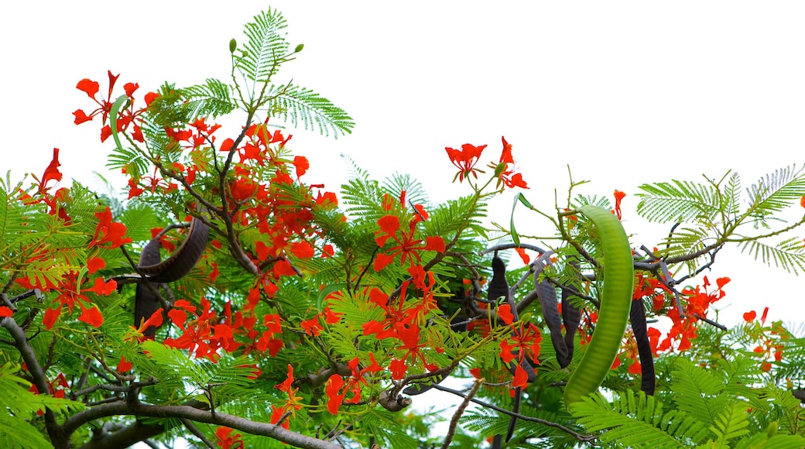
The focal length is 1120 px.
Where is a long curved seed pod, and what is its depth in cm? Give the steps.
Position in the image: (608, 305)
Edges: (591, 392), (618, 220)
Span in the image = sqrt((618 - 591)^2 + (392 - 220)^2) = 174 px
Actual span: about 39.0 cm
Depth = focal length * actual span / span in the image = 1120 * 39.0 / 174 = 251.0 cm
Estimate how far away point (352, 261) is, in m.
3.416
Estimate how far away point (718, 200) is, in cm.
316.5
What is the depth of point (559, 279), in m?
3.044
